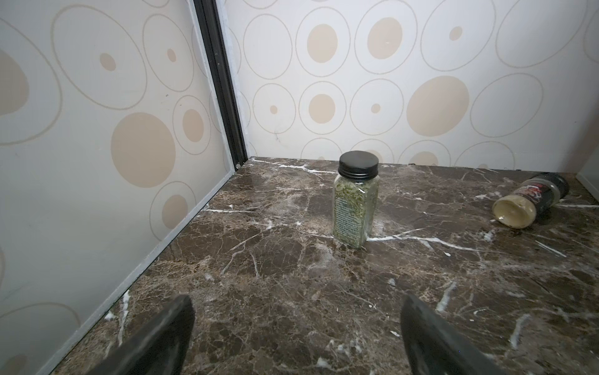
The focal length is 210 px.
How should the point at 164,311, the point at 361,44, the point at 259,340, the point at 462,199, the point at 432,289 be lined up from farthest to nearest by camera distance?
the point at 361,44, the point at 462,199, the point at 432,289, the point at 259,340, the point at 164,311

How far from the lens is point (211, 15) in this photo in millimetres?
396

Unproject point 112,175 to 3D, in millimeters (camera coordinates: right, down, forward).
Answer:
(-244, -15, 278)

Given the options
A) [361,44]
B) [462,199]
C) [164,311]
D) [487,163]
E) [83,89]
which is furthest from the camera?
[487,163]

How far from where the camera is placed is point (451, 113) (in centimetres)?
40.6

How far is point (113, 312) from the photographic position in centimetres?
22.2

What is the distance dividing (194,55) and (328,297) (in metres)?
0.46

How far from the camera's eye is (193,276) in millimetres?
251

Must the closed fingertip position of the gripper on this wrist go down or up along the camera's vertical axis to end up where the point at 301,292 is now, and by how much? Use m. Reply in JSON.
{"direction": "down", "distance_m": 0.054}

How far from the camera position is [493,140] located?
0.41 meters

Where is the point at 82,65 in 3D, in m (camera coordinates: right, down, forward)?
(-0.245, -0.131, 0.240)

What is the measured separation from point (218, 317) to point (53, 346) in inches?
7.81

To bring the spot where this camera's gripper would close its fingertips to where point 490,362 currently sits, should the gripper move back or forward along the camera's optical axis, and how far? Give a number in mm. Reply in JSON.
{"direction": "back", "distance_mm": 34}

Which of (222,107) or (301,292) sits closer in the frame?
(301,292)

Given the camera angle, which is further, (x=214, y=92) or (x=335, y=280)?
(x=214, y=92)

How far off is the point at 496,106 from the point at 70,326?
2.324 ft

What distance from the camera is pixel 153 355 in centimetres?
7.0

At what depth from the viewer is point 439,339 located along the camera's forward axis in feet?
0.23

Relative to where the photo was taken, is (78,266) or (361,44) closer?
(78,266)

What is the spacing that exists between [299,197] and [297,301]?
0.17m

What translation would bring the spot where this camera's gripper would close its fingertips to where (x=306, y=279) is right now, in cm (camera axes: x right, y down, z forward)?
(1.1, 4.5, 14.1)

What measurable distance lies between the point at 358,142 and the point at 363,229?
27.5 cm

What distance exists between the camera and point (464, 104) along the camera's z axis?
0.39 metres

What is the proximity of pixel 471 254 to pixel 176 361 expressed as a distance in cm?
30.3

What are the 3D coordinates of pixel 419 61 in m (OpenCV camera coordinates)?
(0.223, -0.213, 0.379)

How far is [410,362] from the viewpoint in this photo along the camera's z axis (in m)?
0.09

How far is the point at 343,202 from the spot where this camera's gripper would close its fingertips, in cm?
15.9
